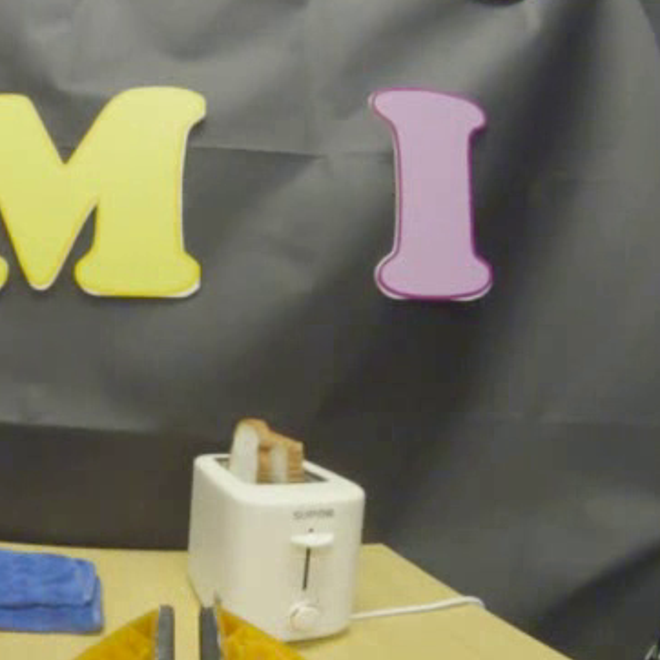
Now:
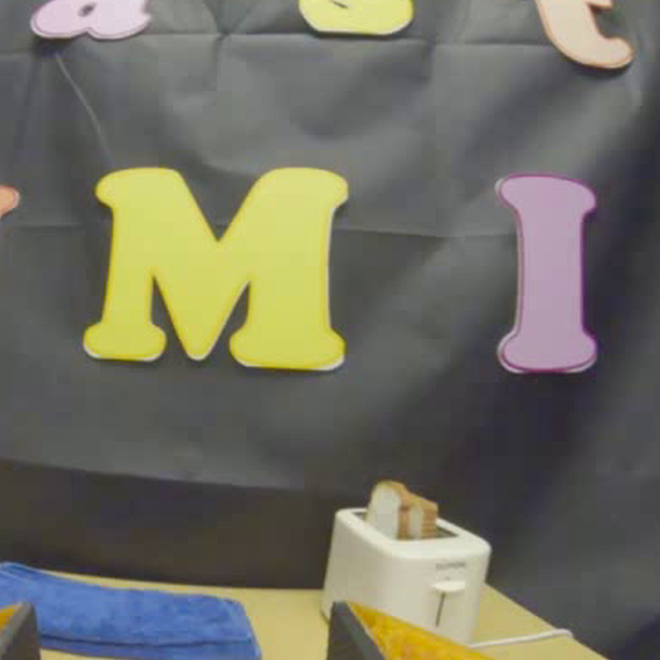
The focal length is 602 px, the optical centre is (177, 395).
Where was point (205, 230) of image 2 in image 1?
[51, 153]
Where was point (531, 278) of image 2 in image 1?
[411, 196]
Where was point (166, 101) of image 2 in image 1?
[24, 31]
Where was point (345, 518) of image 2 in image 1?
[204, 464]
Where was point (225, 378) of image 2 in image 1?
[73, 310]
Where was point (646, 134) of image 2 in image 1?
[545, 60]
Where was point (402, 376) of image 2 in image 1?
[267, 303]
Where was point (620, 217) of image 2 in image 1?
[516, 143]
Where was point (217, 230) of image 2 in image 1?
[64, 153]
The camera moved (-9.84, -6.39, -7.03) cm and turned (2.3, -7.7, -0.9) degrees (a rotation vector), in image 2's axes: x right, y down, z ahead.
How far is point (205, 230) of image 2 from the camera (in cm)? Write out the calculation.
Same point in image 1: (51, 153)
Lens distortion: too large to triangulate
Depth ≈ 82.5 cm
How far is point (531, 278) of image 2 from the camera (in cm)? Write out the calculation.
Same point in image 1: (411, 196)
Lens distortion: too large to triangulate
Depth ≈ 71.2 cm
